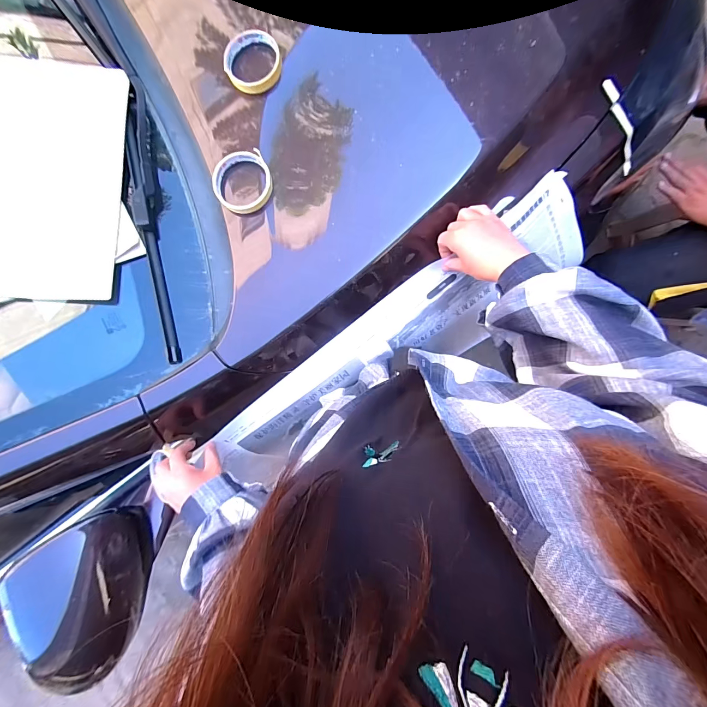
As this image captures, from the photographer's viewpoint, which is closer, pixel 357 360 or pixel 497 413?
pixel 497 413

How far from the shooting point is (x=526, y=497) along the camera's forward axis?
17.8 cm

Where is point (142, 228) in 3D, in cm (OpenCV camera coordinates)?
(-31.9, -18.9, 50.1)

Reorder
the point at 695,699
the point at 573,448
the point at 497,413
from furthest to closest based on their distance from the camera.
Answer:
the point at 497,413 → the point at 573,448 → the point at 695,699

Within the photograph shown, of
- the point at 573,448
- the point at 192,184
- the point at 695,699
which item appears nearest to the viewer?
the point at 695,699

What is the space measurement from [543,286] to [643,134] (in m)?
0.458

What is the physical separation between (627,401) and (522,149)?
1.364ft

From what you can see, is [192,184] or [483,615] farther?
[192,184]

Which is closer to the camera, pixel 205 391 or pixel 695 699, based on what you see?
pixel 695 699

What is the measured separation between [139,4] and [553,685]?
1.711 m

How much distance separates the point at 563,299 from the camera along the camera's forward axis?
1.221 ft

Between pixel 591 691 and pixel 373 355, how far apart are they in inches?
17.65

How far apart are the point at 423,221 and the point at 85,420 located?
568 millimetres

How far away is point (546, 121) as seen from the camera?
506 millimetres

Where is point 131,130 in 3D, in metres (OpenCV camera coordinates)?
(-0.355, -0.356, 0.529)

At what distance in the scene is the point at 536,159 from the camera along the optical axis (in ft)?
1.671

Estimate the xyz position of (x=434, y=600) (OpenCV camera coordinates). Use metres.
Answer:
(0.037, 0.114, 0.153)

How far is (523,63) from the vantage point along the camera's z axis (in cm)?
48.7

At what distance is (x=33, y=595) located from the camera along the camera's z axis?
1.554ft

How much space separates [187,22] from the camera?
119.6 centimetres

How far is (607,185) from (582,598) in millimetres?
689

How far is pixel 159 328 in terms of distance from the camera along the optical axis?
49.3 cm

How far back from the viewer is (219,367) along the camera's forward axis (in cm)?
49.5
